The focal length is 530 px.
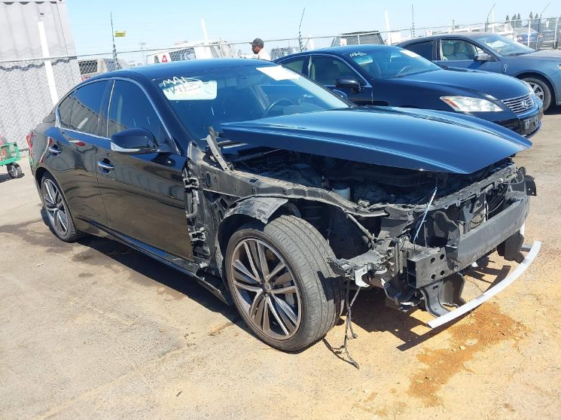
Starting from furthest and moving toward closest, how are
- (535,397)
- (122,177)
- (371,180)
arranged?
(122,177)
(371,180)
(535,397)

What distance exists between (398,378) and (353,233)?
2.73ft

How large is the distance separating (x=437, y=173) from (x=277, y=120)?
1.16 metres

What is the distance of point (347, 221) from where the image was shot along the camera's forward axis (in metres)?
3.04

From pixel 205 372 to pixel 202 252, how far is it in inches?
33.1

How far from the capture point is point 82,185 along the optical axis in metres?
4.81

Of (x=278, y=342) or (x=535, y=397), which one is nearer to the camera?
(x=535, y=397)

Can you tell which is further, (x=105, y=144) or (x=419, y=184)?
(x=105, y=144)

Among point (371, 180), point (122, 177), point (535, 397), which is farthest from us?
point (122, 177)

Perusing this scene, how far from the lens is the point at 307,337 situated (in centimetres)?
304

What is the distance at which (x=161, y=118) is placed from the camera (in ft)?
12.4

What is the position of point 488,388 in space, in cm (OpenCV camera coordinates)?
(108, 93, 276)

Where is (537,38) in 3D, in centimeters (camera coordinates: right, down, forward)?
(1079, -720, 2225)

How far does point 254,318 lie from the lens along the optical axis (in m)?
3.36

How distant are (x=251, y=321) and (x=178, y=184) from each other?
1.04 metres

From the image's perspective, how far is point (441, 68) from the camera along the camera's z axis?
8.14 m

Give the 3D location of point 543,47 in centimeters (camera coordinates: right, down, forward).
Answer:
(1219, -753, 2457)

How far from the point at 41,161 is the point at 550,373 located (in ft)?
15.9

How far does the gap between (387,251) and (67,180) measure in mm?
3465

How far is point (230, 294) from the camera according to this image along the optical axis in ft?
11.7

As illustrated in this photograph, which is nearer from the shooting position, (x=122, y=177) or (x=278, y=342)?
(x=278, y=342)

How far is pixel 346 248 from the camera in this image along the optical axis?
3139 millimetres

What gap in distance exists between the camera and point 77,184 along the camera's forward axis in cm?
489
